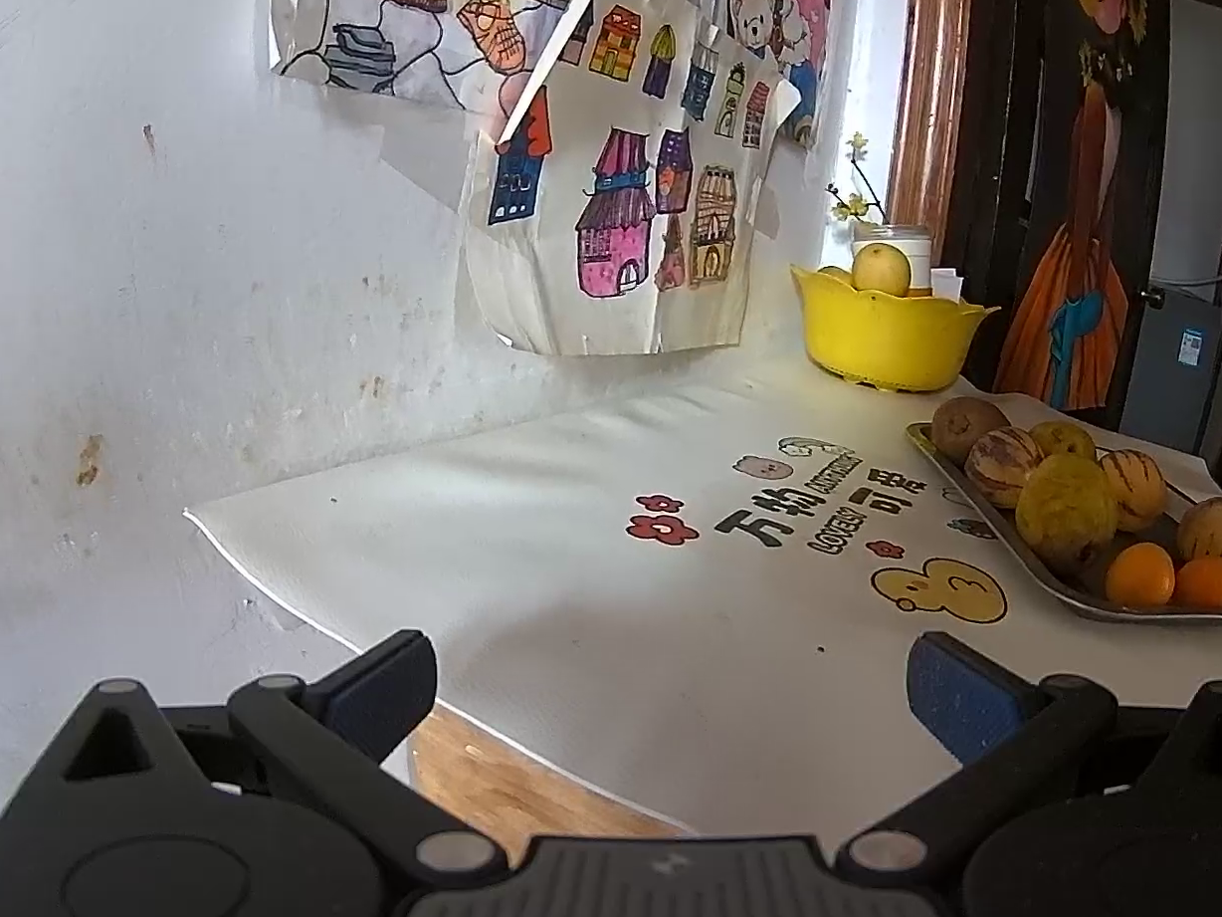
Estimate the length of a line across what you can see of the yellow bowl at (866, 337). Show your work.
Physical span ~ 17.1 cm
Edge pixels: (803, 315), (966, 355)
Apparent span = sqrt((966 - 803)**2 + (355 - 315)**2) = 168 px
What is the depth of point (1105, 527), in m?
0.31
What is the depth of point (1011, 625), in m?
0.28
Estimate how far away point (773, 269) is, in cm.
74.3
